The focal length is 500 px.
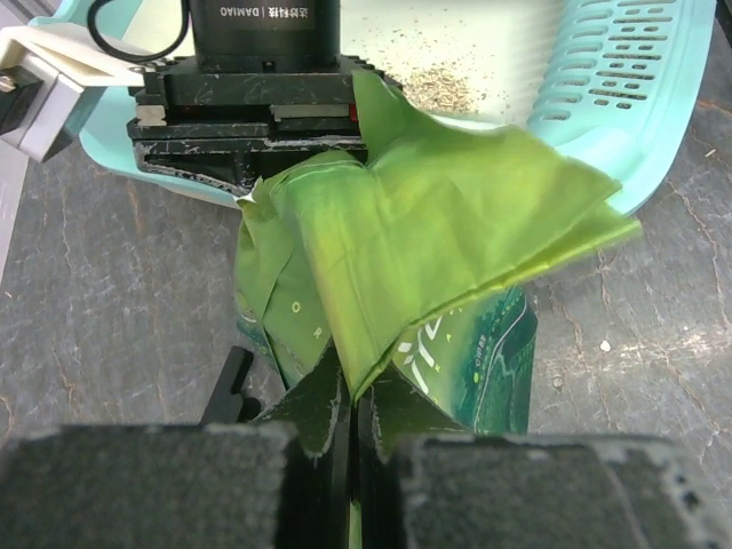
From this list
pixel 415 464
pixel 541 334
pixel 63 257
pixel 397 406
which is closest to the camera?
pixel 415 464

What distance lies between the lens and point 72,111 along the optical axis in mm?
186

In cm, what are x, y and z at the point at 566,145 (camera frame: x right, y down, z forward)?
(10.8, -6.9, 26.6)

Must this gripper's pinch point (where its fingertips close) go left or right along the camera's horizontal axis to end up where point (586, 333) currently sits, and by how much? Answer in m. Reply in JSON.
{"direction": "right", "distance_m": 0.155}

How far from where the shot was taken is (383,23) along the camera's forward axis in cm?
49.3

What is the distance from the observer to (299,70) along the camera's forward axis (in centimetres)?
17.8

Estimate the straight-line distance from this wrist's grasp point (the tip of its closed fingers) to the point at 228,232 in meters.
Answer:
0.333

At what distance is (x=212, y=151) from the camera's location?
177 millimetres

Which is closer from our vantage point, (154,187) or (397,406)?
(397,406)

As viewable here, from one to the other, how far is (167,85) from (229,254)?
28.9cm

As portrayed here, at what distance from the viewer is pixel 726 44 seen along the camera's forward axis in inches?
15.49

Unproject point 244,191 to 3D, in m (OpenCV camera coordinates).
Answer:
(-0.047, -0.032, 0.191)

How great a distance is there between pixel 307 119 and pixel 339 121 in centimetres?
1.2

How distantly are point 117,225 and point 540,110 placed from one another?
40.8cm

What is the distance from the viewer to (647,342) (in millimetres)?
330

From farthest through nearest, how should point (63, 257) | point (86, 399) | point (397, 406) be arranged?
point (63, 257), point (86, 399), point (397, 406)

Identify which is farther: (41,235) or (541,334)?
(41,235)

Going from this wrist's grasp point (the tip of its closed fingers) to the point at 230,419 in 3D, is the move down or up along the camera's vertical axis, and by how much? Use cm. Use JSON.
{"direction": "down", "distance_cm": 9.0}

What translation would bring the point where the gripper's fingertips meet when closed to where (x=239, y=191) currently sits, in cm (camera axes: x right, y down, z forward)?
(-4.6, -5.1, 4.1)

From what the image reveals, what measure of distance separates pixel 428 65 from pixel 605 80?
20.4cm

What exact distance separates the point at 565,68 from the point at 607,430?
0.233 m

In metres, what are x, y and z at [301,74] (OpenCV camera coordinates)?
(-0.022, -0.068, 0.169)

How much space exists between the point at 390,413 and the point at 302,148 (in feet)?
0.408

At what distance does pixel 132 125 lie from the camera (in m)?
0.170

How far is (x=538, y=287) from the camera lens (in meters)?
0.363

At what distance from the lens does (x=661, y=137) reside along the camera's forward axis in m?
0.275

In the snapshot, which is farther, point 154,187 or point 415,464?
point 154,187
